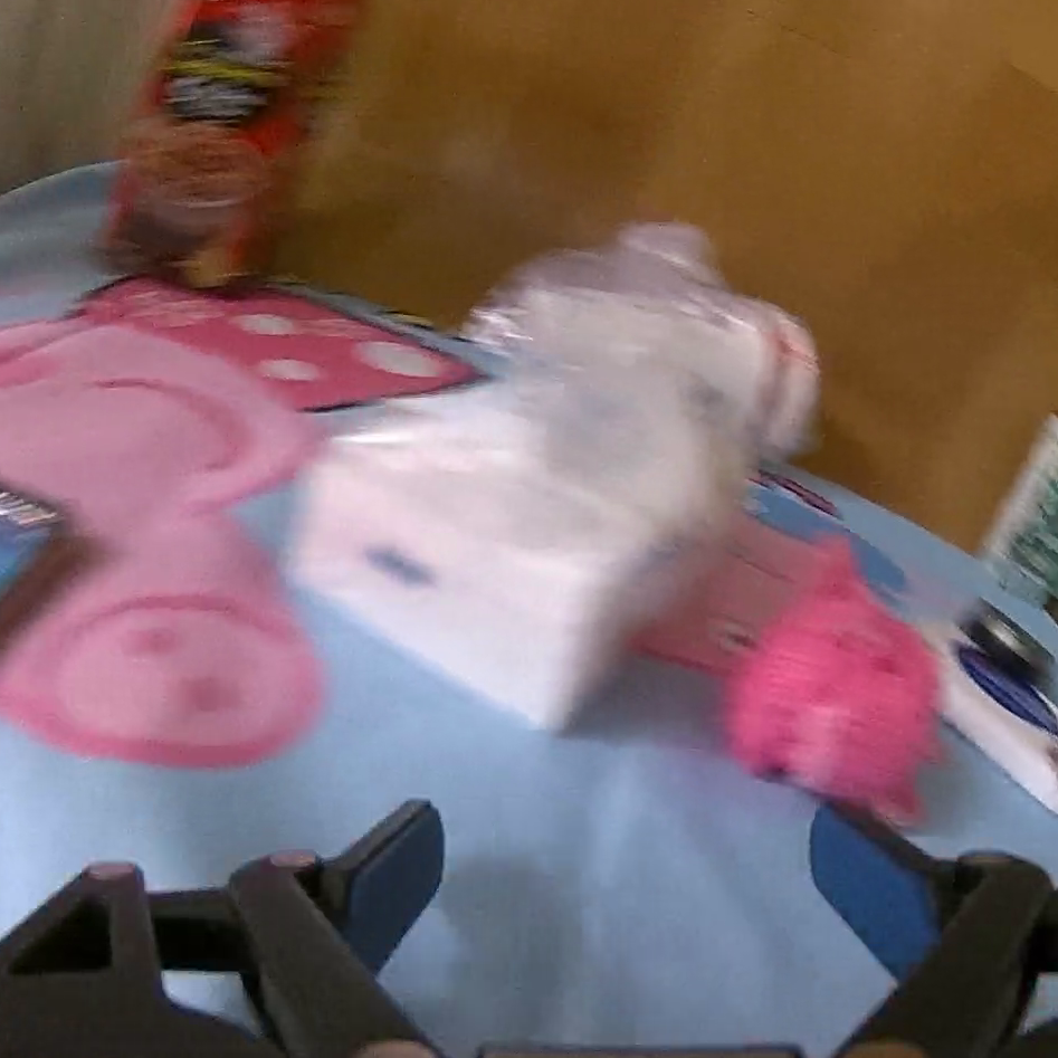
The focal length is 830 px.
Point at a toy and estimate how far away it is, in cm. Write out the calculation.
Location: (838, 698)
Opposite edges: (759, 641), (937, 705)
Size in pixels = √((937 - 759)² + (705 - 641)²) = 189 px
Actual size ≈ 5.1 cm
Depth = focal length × actual size / size in pixels = 830 × 5.1 / 189 = 22.4 cm
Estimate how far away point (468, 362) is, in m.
0.395
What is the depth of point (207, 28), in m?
0.278
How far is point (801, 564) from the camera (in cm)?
35.7
